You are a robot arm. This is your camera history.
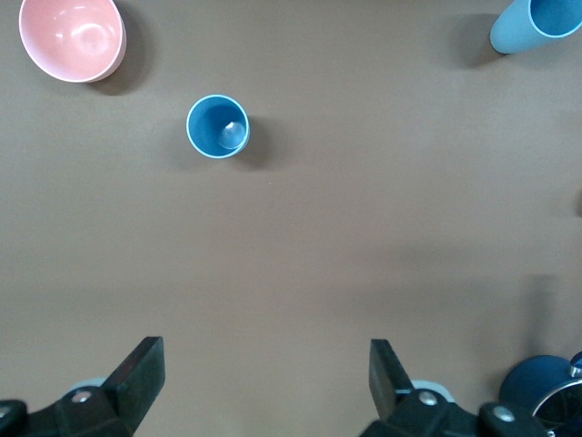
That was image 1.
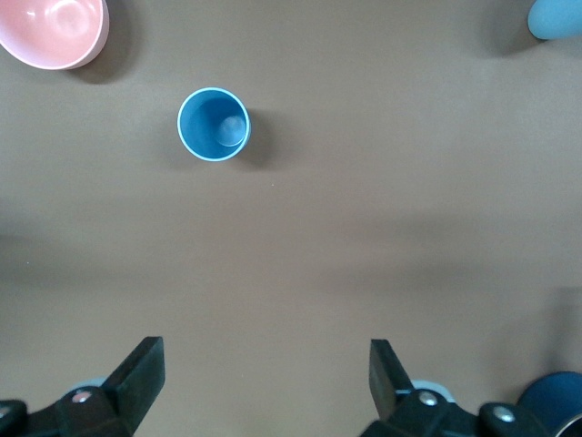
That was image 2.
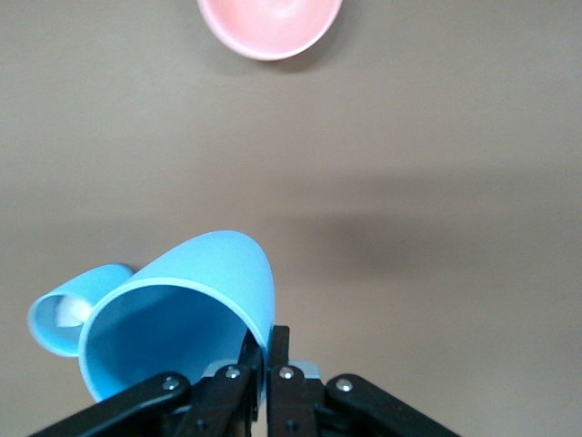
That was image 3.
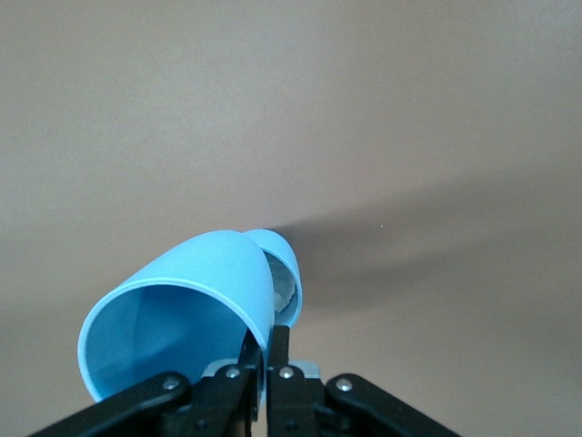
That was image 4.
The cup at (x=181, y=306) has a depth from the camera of 20.2 cm.
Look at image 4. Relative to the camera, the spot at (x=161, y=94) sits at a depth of 32.5 cm.
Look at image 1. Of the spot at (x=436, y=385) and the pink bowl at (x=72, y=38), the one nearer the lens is the pink bowl at (x=72, y=38).
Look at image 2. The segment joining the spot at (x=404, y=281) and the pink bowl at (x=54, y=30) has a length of 58.3 cm.
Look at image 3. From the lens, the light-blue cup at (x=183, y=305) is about 20.3 cm away.
